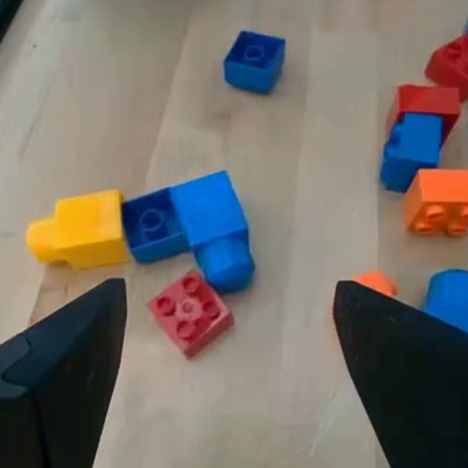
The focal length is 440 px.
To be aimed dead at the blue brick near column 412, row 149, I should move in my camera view up.
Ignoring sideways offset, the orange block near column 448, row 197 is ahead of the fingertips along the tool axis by 109 millimeters.
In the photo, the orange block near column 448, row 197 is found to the right of the gripper.
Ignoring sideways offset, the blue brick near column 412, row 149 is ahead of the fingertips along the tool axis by 133 millimeters.
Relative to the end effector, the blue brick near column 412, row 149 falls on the right.
